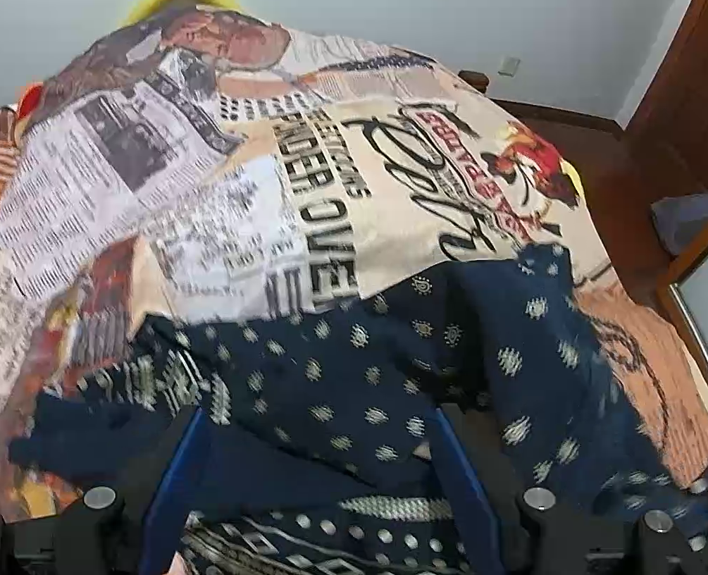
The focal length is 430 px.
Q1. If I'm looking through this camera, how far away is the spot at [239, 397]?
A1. 30.4 cm.

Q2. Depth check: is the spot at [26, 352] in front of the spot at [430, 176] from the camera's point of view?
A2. Yes.

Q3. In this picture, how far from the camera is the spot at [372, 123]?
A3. 49.0 cm.

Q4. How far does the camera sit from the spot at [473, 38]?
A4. 145.7 cm.

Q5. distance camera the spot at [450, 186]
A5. 46.7 cm.

